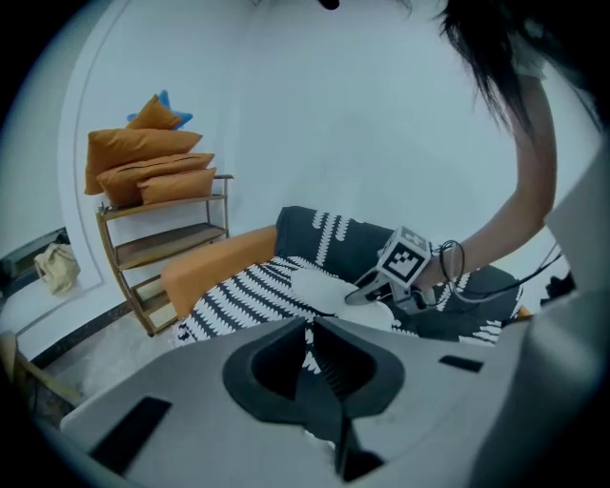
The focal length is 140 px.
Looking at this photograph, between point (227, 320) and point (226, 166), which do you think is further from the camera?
point (226, 166)

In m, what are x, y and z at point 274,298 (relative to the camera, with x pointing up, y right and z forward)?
(-0.194, -0.114, 0.503)

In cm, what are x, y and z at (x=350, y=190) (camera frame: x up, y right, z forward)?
(28.2, 22.9, 68.3)

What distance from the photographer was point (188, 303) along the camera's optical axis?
37.0 cm

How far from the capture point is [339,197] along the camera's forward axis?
71.6 cm

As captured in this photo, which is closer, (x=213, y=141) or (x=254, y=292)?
(x=254, y=292)

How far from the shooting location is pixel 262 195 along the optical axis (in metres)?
0.90

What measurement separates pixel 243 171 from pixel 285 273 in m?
0.77

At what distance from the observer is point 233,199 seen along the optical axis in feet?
3.32

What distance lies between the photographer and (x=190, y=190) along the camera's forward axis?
55.4 centimetres

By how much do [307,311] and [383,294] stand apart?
30.0cm

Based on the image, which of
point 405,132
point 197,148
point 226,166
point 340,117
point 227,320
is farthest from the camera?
point 226,166

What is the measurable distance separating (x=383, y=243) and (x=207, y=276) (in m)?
0.74

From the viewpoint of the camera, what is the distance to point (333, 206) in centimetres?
74.5

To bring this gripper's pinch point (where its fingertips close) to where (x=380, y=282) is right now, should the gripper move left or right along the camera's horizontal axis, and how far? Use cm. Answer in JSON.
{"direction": "right", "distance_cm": 13.2}

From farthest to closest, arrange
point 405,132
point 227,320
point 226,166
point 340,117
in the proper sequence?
point 226,166 > point 340,117 > point 405,132 > point 227,320

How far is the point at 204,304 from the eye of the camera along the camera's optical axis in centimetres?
39.7

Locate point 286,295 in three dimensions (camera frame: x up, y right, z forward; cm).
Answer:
(-19.1, -7.1, 52.7)

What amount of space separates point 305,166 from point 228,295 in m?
0.73

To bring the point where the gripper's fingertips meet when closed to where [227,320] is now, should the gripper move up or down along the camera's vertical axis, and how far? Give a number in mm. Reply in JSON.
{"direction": "down", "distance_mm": 177}

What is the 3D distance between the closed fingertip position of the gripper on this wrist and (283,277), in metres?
0.54

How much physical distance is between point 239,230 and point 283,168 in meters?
0.59

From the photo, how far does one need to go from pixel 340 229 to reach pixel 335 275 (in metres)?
0.24

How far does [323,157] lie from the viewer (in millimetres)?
680

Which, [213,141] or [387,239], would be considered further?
[213,141]

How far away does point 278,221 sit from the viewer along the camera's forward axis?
2.560 feet

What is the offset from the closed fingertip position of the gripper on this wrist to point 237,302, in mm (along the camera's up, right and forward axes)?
(-141, -237, 336)
